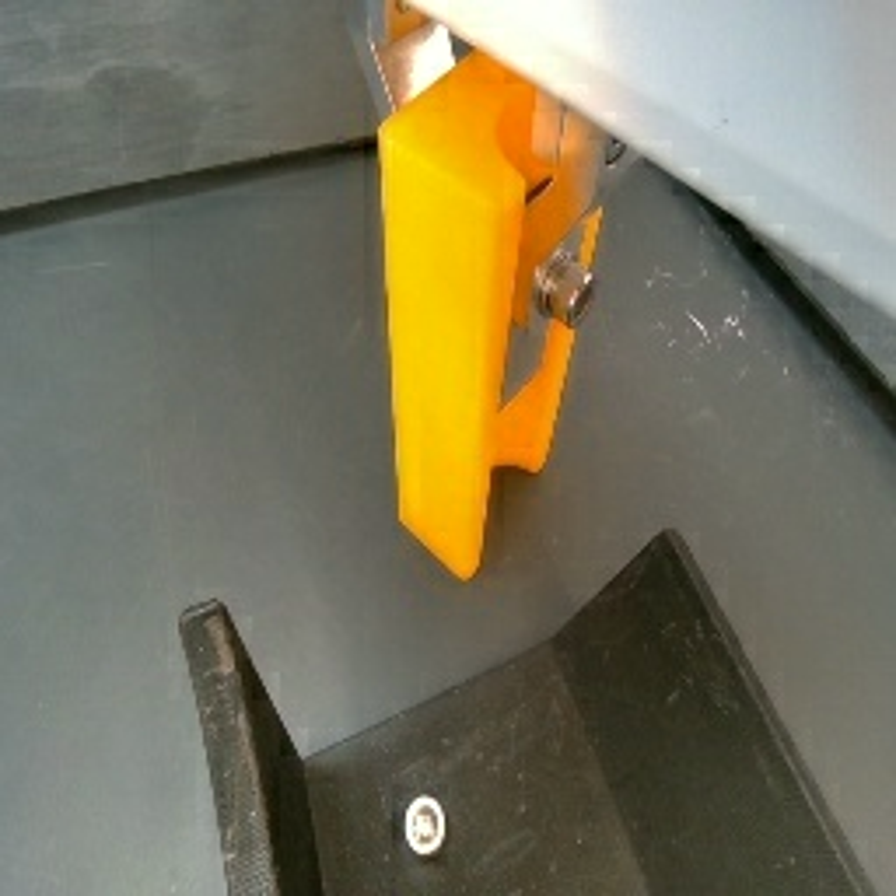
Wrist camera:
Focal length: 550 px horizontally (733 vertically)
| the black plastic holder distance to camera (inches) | 5 |
